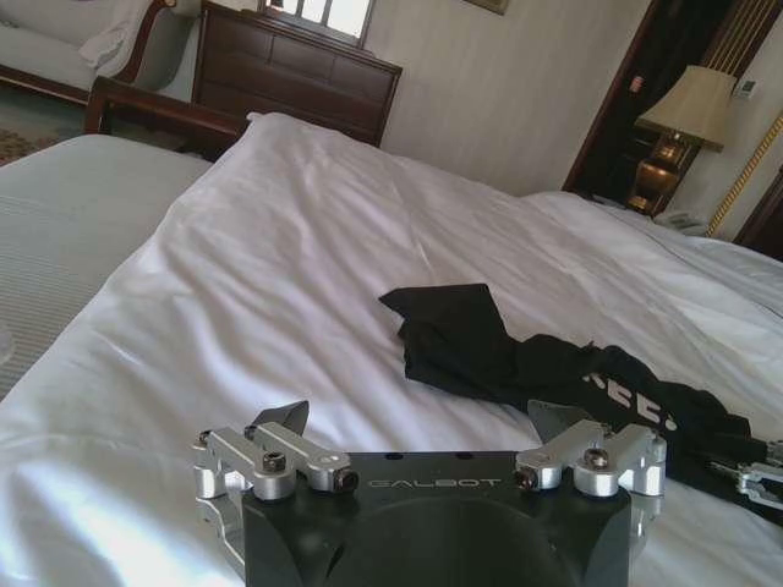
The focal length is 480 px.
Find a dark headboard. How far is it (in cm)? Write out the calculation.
Pixel: (259, 64)
Opposite edges: (198, 52), (390, 100)
Size in the image = √((390 - 198)² + (100 - 52)²) = 198 px
Physical size ≈ 112.0 cm
Depth = focal length × physical size / size in the image = 480 × 112.0 / 198 = 271.5 cm
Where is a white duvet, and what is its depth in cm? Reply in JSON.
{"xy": [246, 311], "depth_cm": 50.1}
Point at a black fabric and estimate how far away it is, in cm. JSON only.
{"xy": [460, 351], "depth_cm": 52.6}
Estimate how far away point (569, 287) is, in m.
0.948
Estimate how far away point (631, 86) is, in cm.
335.0
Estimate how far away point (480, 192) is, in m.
1.557
